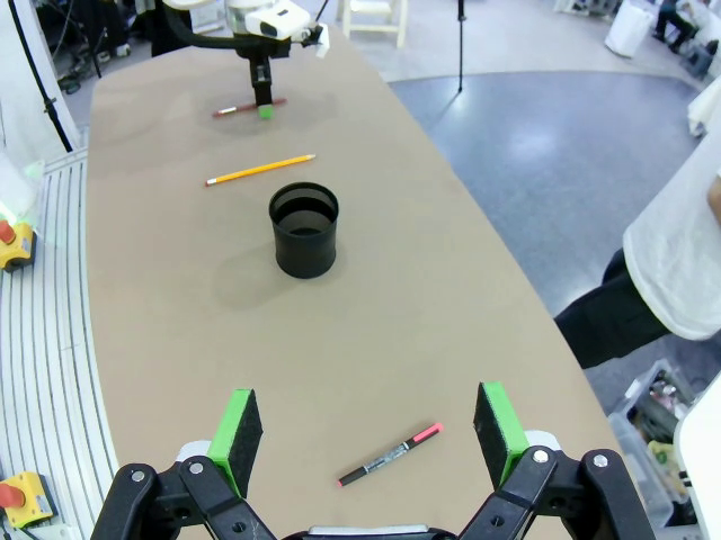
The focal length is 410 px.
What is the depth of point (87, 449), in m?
0.505
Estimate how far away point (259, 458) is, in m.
0.423
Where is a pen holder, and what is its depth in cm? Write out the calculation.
Pixel: (304, 208)
Opposite edges: (304, 182), (304, 278)
Apparent size = 278 - 182 = 96 px
Physical size ≈ 12.3 cm
Distance from the camera = focal length · physical size / apparent size = 410 · 12.3 / 96 = 52.5 cm
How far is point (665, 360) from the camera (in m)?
1.400
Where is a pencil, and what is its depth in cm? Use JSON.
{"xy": [309, 156], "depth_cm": 63.8}
